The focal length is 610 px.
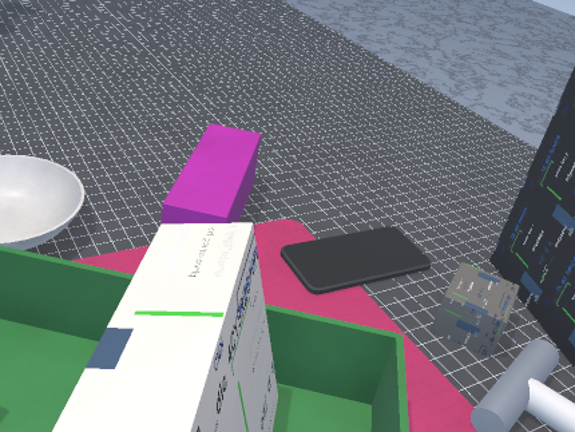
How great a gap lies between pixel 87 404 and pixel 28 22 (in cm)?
98.9

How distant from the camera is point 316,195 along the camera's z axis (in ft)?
2.39

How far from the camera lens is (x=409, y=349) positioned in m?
0.54

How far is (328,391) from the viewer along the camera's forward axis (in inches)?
18.83

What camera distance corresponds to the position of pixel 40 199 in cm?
61.5

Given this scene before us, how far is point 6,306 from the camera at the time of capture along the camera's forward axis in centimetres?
47.4

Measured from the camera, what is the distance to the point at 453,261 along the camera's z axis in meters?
0.67

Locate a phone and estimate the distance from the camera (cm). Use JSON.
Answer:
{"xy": [353, 260], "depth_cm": 62.2}

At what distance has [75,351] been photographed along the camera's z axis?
0.47 metres

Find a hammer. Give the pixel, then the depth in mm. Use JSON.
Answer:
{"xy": [562, 417], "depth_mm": 483}

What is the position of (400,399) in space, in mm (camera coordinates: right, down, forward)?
(70, 115, 395)

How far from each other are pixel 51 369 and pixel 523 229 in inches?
17.88

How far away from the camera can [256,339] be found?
14.77 inches

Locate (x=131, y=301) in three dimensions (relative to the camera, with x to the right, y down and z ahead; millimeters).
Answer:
(-82, 45, 317)

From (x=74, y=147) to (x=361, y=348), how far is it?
45.6 centimetres
